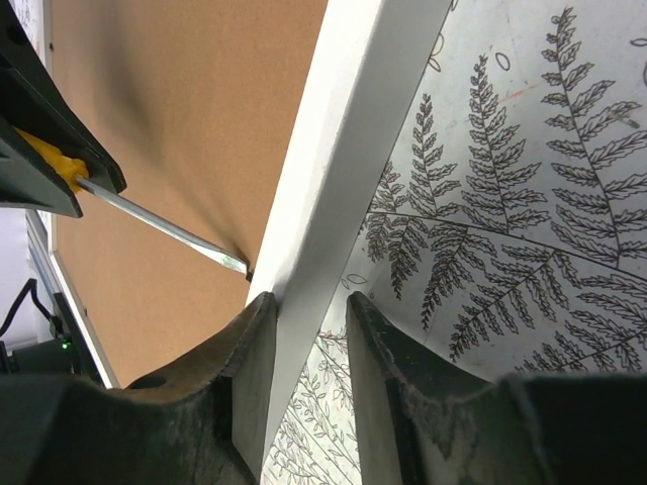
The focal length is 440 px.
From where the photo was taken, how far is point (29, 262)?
2.396 feet

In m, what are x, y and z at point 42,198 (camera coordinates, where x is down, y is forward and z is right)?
(-0.019, 0.188, -0.123)

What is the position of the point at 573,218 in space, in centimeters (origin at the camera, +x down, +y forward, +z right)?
(-0.5, 10.0, 5.7)

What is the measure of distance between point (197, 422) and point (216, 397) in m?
0.015

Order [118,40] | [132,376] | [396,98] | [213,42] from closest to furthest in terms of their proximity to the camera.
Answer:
[396,98] < [213,42] < [118,40] < [132,376]

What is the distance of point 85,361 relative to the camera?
487 millimetres

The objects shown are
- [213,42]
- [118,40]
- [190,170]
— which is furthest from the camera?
[118,40]

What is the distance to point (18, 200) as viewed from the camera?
0.194 metres

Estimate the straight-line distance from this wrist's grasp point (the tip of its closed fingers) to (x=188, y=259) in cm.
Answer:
8.3

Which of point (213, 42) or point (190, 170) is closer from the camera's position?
point (213, 42)

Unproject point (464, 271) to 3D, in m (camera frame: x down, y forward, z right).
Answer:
(0.008, 0.123, 0.039)

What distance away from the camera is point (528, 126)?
4.12 inches

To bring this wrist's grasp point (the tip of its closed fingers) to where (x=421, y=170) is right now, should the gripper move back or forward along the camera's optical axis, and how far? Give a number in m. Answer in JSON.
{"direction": "back", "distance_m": 0.021}

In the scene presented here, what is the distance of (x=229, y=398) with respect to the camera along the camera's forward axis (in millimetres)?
67

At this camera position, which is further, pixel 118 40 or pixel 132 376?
pixel 132 376

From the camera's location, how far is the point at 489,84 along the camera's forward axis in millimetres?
110

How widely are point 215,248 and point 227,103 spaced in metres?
0.056

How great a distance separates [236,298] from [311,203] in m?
0.069

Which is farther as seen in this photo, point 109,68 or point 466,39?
point 109,68

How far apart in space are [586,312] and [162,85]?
18.6cm

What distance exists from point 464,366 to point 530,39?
87mm

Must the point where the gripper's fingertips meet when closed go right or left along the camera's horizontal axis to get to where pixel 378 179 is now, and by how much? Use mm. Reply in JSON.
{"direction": "right", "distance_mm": 22}

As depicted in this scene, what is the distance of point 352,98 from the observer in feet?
0.366

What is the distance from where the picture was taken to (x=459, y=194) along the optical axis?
12.0 cm

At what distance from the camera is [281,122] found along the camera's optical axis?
0.137 m

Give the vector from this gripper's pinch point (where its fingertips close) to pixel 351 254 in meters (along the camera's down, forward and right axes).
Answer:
(-0.016, 0.006, 0.014)

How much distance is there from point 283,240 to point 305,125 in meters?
0.037
